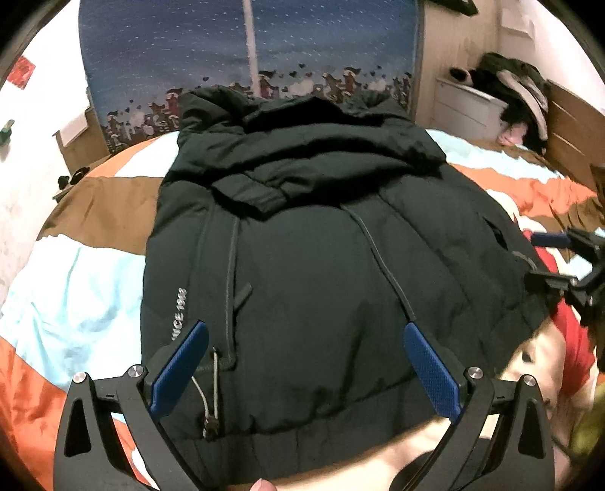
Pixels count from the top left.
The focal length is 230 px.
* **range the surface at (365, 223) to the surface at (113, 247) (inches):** 13.8
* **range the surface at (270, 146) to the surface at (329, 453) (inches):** 14.4
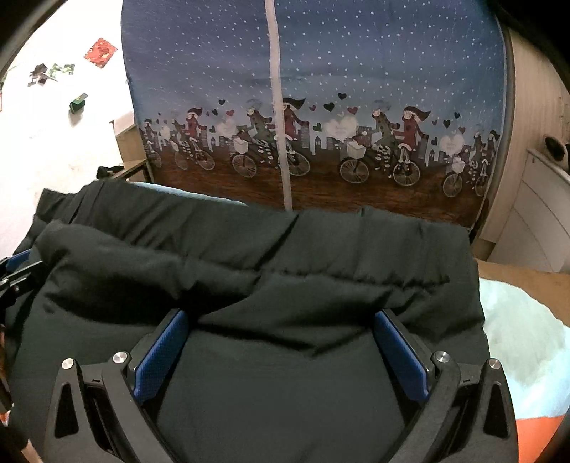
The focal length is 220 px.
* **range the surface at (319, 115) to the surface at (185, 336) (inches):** 24.7
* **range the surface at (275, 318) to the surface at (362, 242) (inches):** 2.6
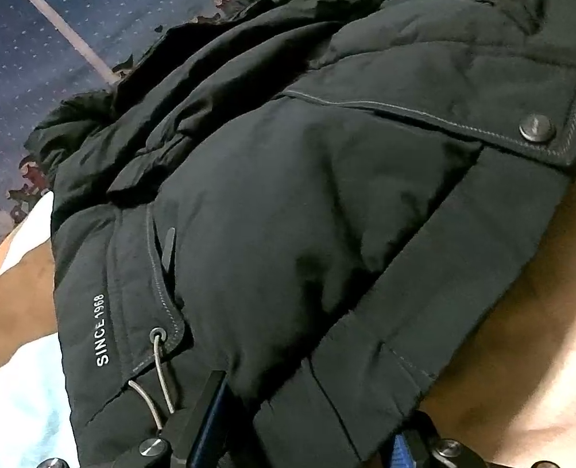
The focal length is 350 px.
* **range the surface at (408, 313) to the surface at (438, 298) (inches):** 0.4
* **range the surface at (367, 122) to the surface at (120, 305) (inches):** 5.6
